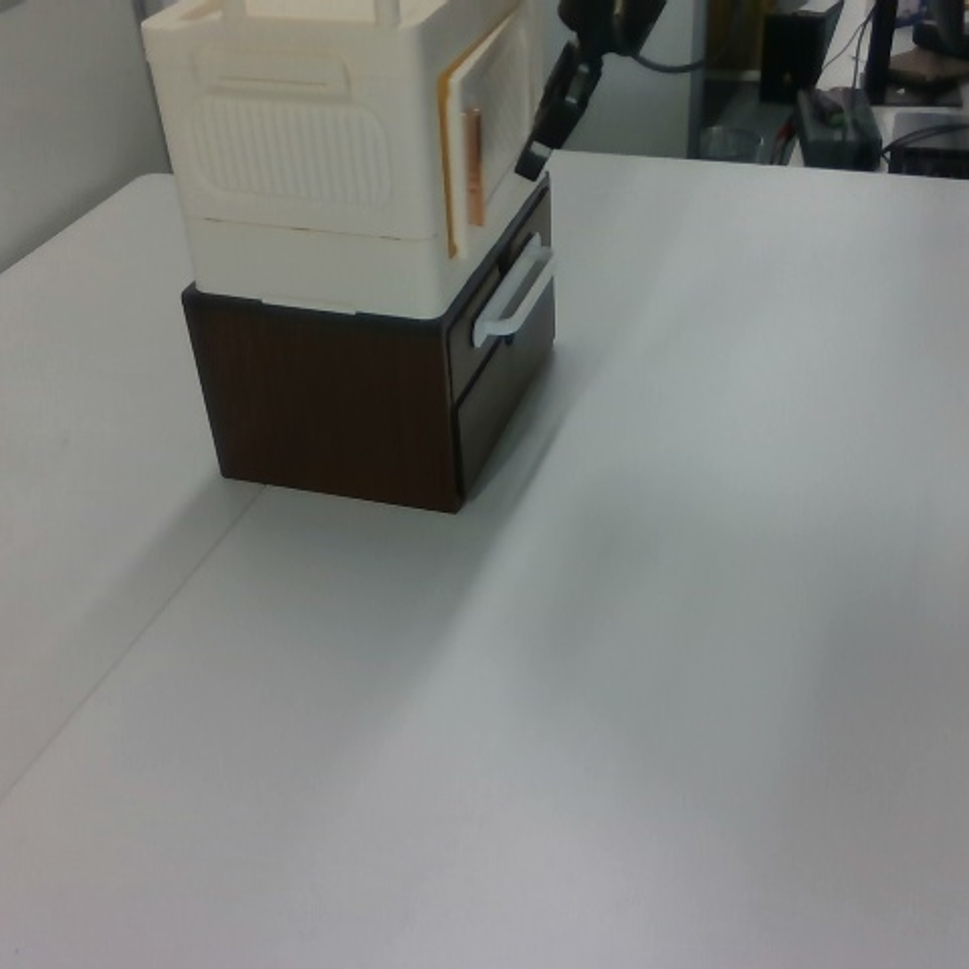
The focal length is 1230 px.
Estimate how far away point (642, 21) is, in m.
0.95
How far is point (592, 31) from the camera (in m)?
0.95
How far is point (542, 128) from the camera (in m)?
1.00
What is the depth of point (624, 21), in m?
0.95
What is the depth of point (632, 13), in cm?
94.2
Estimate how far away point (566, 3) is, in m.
0.96
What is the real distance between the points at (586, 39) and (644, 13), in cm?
4.8
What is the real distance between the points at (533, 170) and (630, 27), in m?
0.14
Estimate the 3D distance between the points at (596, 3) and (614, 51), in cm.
4.0
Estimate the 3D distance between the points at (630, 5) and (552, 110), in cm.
9.7
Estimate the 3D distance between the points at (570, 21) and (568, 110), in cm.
6.7
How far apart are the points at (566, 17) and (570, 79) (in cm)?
4.7
